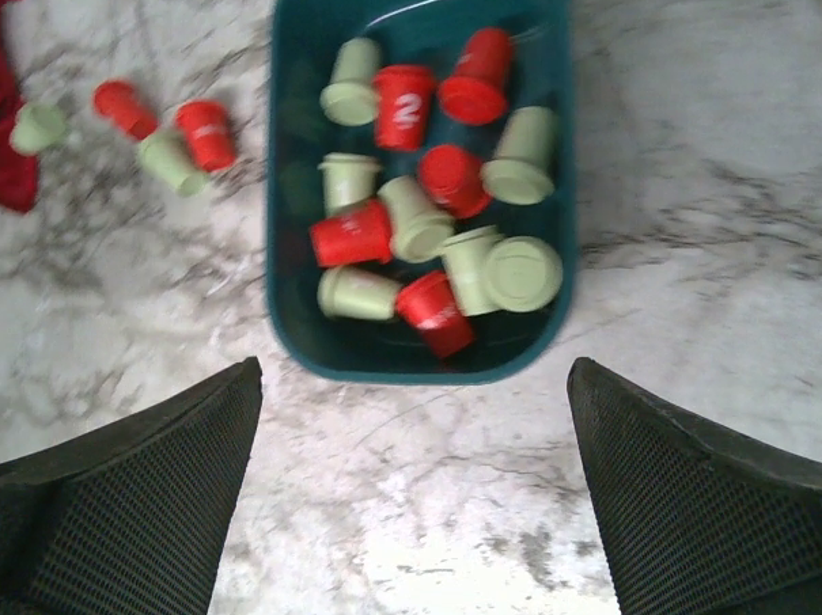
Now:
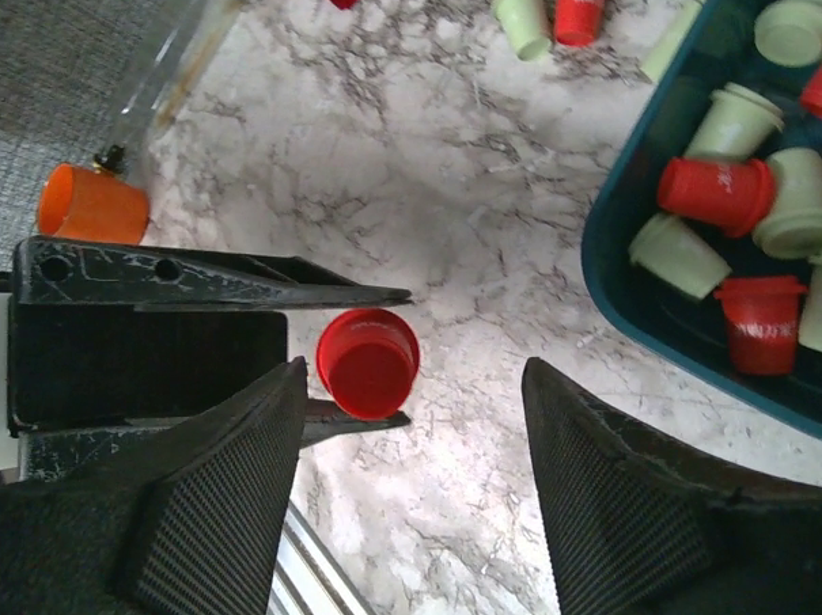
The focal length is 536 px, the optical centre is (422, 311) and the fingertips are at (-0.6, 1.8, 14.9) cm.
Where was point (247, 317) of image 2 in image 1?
out of view
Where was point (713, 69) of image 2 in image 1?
[318, 147]
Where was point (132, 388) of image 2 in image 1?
out of view
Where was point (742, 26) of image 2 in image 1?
[316, 111]
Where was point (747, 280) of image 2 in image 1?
[409, 287]
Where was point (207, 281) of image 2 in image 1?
out of view
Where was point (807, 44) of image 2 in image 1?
[360, 106]
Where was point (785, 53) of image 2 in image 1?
[355, 117]
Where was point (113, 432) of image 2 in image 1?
out of view
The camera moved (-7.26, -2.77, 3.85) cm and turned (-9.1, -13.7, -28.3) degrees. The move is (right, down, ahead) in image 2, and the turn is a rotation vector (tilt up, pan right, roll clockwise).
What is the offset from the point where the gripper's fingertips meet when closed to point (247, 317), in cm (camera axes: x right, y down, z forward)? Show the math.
Same point in image 1: out of view, so can't triangulate
Depth by eye ≈ 22.6 cm
Right of the camera = (x - centre x) × depth / focal length = (247 - 422) × 22.6 / 536 = -7.4 cm
Down from the camera = (y - centre y) × depth / focal length = (317 - 311) × 22.6 / 536 = 0.3 cm
Offset = (right, down, depth) - fingertips = (-7.4, 0.3, 22.6) - (-0.6, 1.8, 14.9) = (-6.8, -1.5, 7.7) cm
If I closed now, would that point be between the fingertips? no
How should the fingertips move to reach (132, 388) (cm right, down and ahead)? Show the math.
Same point in image 1: out of view, so can't triangulate
Depth by eye ≈ 19.5 cm
Right of the camera ≈ -10.7 cm
Down from the camera ≈ 2.9 cm
Offset = (right, down, depth) - fingertips = (-10.7, 2.9, 19.5) - (-0.6, 1.8, 14.9) = (-10.1, 1.1, 4.6) cm
If I closed now, would that point be between the fingertips? no
